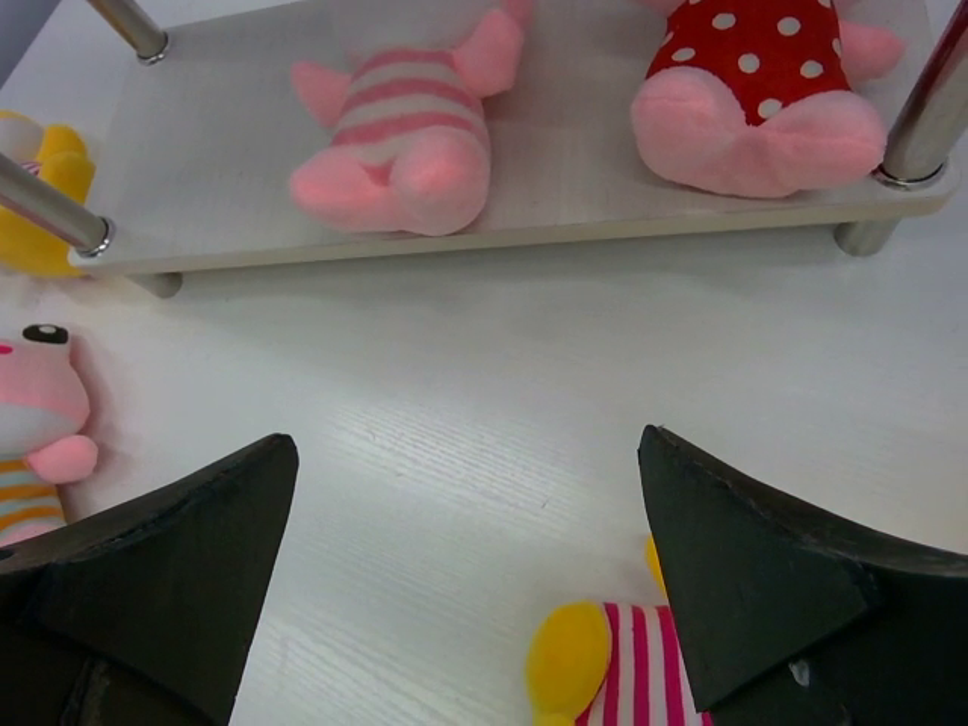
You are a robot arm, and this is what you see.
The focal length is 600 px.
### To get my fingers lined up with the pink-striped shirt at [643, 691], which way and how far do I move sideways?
Right 0.064 m

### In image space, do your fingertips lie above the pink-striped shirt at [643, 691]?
Yes

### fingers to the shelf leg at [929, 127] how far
0.231 m

